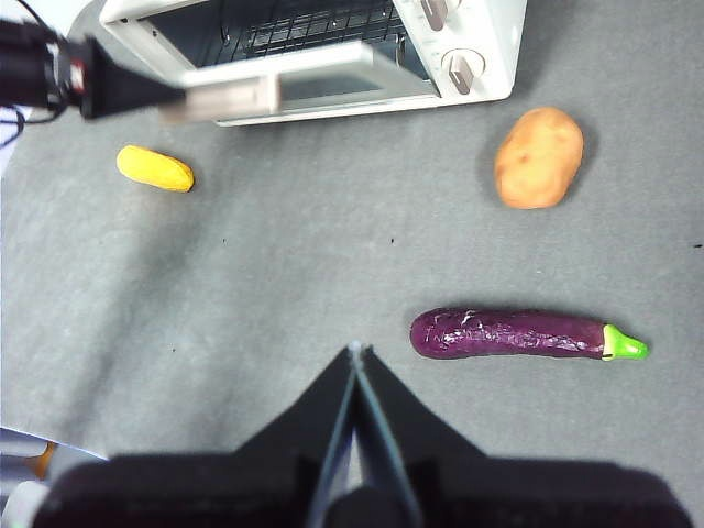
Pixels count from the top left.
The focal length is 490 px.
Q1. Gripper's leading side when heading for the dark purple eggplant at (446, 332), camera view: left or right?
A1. right

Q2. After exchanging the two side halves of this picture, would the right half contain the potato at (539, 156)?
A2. no

